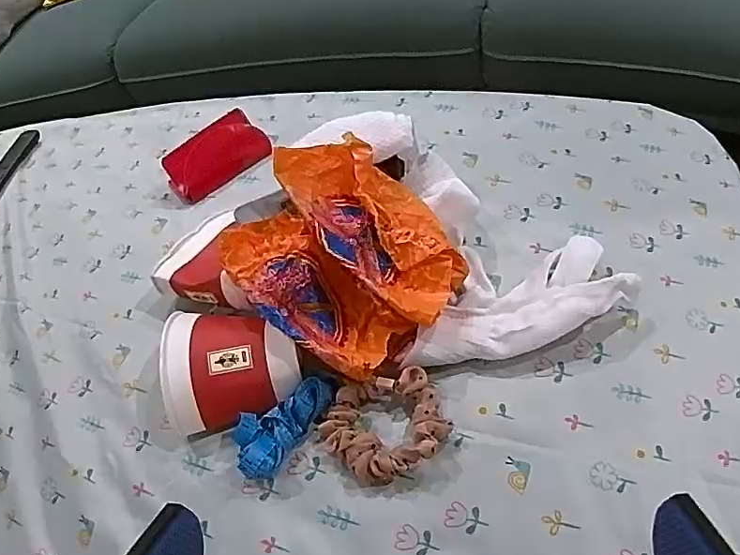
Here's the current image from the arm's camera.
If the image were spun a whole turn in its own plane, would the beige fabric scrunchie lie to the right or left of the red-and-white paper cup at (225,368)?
right
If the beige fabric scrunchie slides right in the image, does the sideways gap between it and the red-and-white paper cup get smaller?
no
